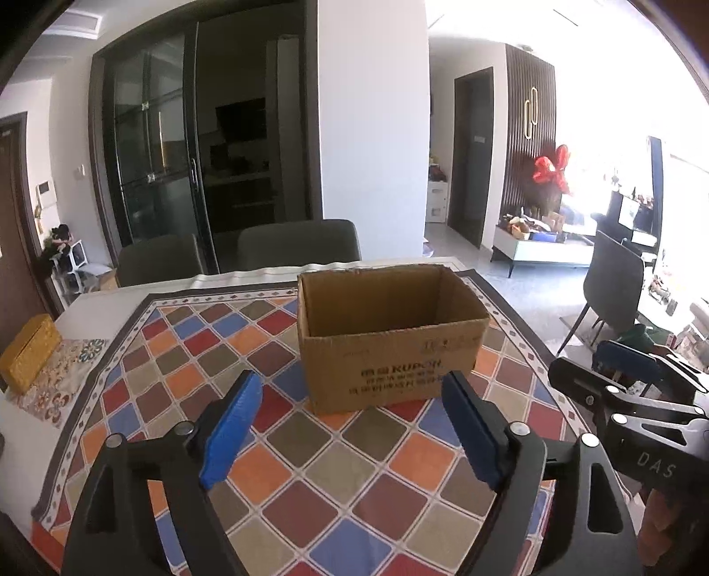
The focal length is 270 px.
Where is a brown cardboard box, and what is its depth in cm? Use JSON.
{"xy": [380, 336], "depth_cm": 28.4}
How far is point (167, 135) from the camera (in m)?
1.14
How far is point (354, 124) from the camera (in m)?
1.19
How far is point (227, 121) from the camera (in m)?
2.59
